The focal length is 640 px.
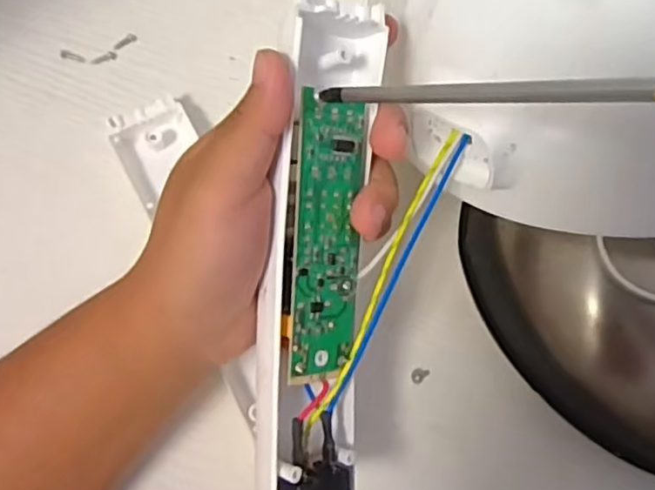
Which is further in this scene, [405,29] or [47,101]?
[47,101]

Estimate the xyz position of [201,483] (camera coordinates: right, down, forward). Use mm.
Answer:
(-57, 108, 289)

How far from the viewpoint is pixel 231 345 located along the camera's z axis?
241 mm

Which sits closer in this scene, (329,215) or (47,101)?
(329,215)

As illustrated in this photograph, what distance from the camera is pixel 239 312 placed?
0.235m

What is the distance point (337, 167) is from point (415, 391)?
13.7 centimetres

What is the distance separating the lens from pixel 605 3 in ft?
0.693

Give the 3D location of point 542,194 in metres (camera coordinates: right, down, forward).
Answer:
(0.088, -0.021, 0.262)

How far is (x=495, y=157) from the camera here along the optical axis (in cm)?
24.6

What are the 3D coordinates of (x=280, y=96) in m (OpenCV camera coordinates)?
(-0.015, -0.049, 0.212)

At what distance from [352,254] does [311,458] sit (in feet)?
0.278

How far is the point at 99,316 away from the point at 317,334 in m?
0.079

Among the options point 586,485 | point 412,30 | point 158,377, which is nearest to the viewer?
point 158,377

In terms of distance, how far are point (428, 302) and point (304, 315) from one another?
0.378ft

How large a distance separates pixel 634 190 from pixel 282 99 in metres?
0.141

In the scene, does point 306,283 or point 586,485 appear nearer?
point 306,283

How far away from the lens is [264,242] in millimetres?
227

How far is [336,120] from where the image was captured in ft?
0.764

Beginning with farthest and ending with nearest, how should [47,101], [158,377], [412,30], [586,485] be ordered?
[47,101], [586,485], [412,30], [158,377]

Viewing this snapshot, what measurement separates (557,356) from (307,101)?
0.600 feet

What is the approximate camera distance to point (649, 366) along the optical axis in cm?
31.0

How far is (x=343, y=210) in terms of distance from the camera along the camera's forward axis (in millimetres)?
239

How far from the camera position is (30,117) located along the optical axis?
35.8cm
